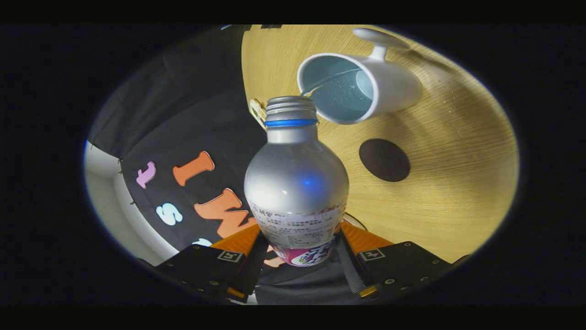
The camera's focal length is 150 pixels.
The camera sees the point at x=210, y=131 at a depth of 62.6 cm.
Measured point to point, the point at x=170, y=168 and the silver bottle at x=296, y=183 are 82.2 cm apart.
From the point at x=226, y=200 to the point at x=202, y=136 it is 37.9 cm.
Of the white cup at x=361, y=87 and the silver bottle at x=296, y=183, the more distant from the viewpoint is the white cup.
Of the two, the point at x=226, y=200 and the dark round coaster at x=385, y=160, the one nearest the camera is the dark round coaster at x=385, y=160.
